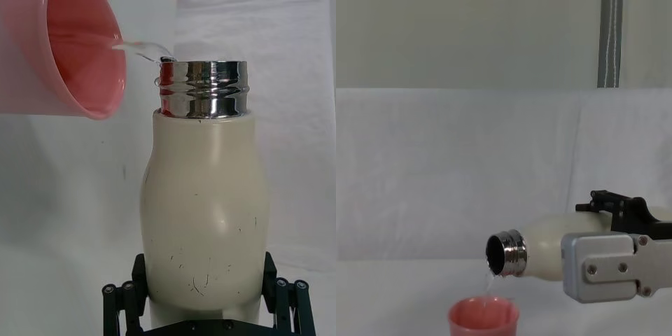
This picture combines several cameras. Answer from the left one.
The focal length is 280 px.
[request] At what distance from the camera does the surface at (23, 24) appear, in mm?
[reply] 114 mm
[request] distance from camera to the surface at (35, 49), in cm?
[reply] 11.5 cm
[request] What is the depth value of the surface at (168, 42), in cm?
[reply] 51.8 cm
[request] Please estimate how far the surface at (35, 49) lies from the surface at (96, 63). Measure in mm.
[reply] 58 mm
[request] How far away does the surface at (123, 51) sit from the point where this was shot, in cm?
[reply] 16.9 cm
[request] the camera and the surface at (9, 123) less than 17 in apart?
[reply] Yep
